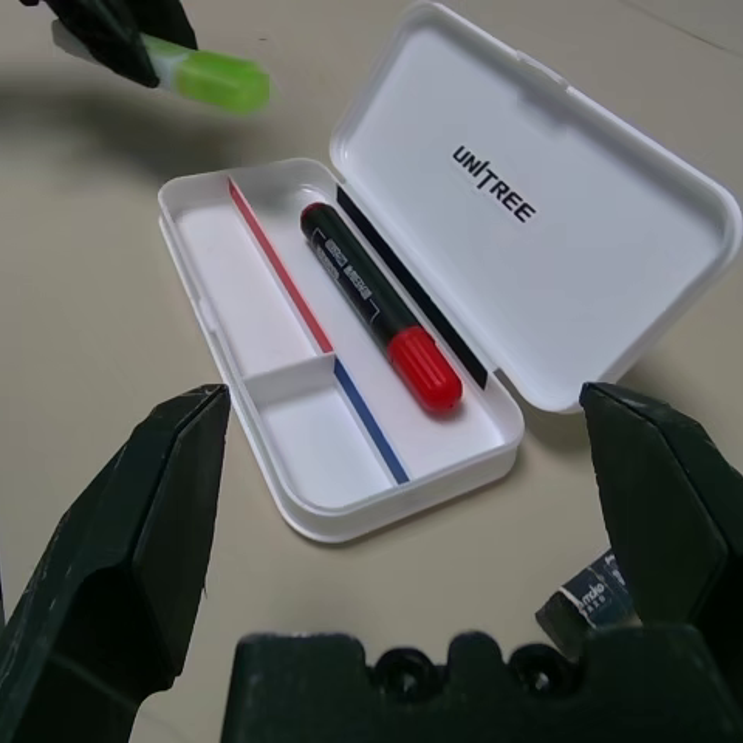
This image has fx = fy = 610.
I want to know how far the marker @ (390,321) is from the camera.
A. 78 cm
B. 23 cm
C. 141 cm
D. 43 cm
B.

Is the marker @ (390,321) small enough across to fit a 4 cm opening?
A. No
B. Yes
B.

